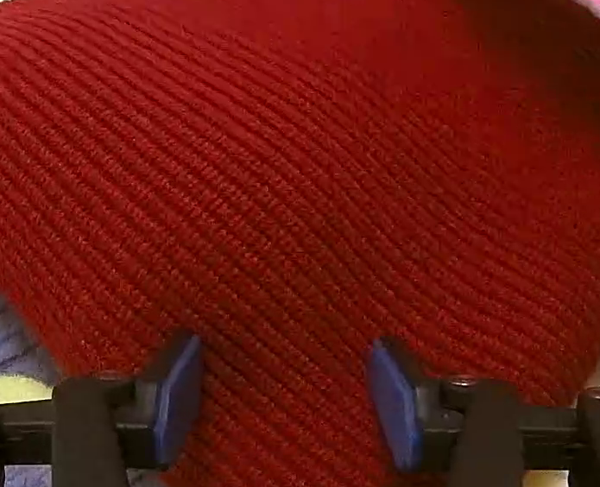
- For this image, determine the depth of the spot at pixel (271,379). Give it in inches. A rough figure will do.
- Roughly 6in
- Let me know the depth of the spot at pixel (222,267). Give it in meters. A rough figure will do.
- Roughly 0.15m
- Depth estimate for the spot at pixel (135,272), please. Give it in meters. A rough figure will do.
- Roughly 0.15m
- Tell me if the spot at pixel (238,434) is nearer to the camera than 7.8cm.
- No
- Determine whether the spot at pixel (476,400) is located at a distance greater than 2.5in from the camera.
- Yes
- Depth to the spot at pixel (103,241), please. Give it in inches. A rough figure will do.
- Roughly 6in
